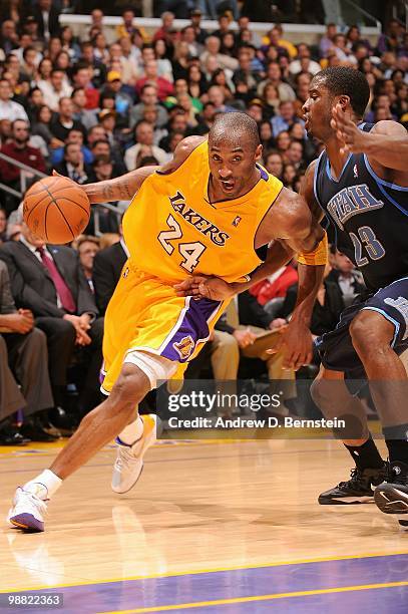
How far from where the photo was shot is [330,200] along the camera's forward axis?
5.36 metres

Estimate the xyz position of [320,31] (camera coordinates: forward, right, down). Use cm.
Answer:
(2070, 222, -525)

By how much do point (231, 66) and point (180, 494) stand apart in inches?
506

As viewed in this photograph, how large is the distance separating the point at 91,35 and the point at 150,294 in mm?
11922

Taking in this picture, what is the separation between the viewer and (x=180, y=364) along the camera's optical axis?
545cm

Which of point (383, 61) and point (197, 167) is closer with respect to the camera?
point (197, 167)

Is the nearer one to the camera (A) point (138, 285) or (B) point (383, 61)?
(A) point (138, 285)

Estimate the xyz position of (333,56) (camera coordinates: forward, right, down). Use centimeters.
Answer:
(1884, 224, -434)

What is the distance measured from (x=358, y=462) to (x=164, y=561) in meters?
1.95

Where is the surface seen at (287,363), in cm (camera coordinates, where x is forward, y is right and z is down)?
(566, 43, 30)

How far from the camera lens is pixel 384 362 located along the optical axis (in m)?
4.80

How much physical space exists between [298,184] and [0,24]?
5.65 metres

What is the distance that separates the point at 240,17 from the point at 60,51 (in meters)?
5.84

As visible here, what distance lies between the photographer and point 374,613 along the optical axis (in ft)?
10.8

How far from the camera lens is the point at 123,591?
3678mm

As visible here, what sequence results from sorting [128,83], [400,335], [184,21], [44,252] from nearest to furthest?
1. [400,335]
2. [44,252]
3. [128,83]
4. [184,21]

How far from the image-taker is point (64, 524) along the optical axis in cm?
517

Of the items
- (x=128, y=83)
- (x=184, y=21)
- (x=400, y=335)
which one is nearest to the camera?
(x=400, y=335)

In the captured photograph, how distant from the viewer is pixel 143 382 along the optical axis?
16.7 ft

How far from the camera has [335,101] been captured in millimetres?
5277

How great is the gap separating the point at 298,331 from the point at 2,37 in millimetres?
11374

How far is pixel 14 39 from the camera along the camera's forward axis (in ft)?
51.4
